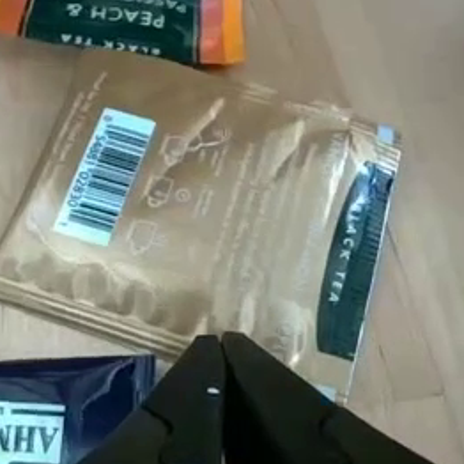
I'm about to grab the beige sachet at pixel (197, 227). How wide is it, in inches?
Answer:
The real width of the beige sachet at pixel (197, 227) is roughly 2.8in.
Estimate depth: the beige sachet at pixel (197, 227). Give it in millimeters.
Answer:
The estimated depth of the beige sachet at pixel (197, 227) from the camera is 115mm.
